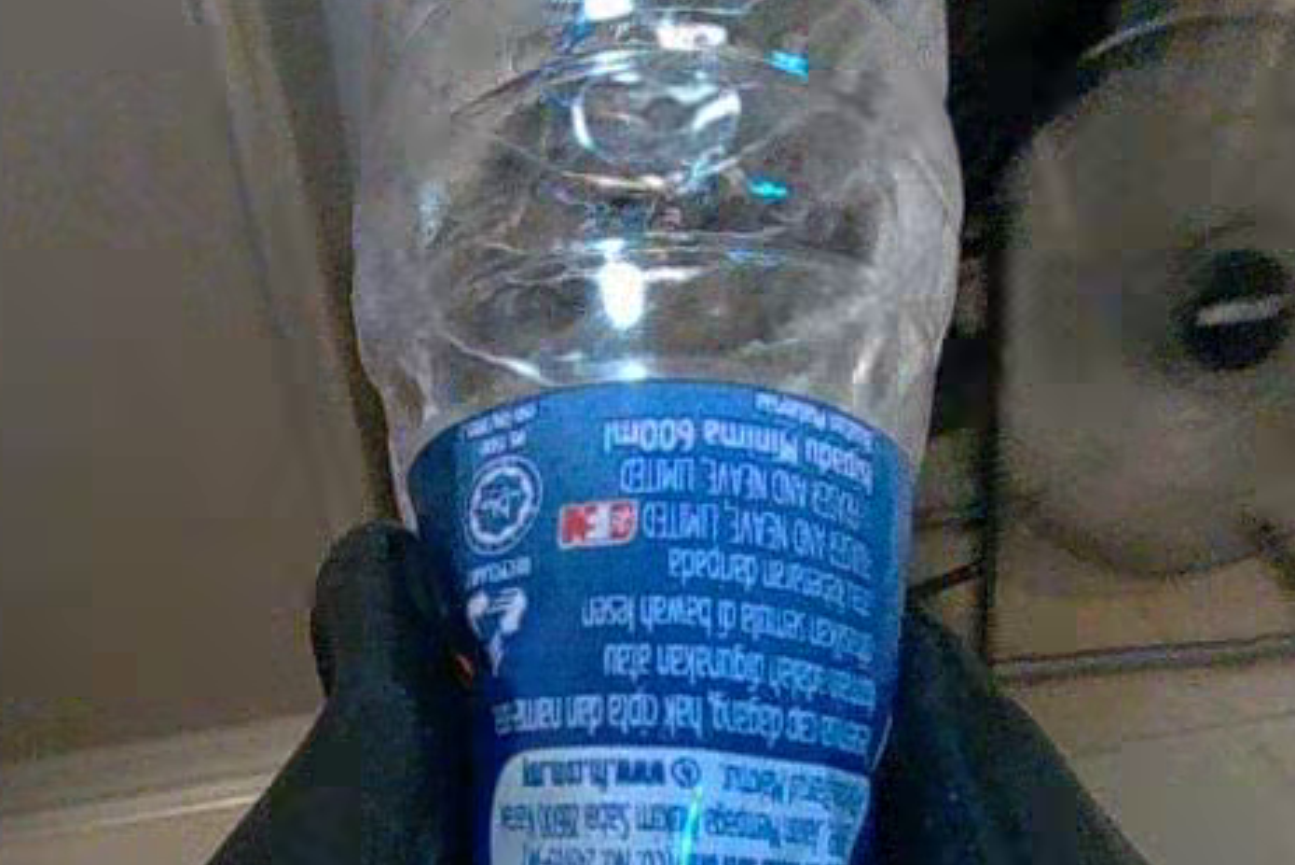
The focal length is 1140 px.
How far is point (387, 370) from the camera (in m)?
0.094
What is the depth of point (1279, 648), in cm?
106.4
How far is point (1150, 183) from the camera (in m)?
0.848
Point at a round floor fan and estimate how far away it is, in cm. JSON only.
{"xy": [1220, 261], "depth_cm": 86.5}
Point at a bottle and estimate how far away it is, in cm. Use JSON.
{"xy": [661, 191], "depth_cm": 8.3}
